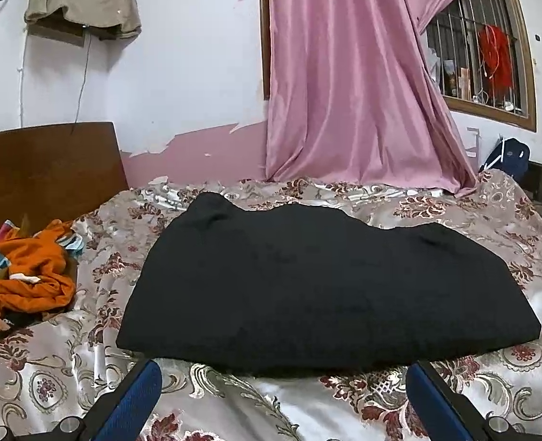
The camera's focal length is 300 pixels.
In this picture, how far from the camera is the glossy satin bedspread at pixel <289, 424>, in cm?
about 24.5cm
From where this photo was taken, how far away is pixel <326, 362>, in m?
about 0.267m
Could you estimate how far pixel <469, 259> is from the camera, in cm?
about 37.6cm
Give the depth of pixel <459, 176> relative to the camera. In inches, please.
about 51.7in
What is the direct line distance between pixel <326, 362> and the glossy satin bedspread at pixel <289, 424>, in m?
about 0.076m
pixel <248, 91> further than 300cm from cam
no
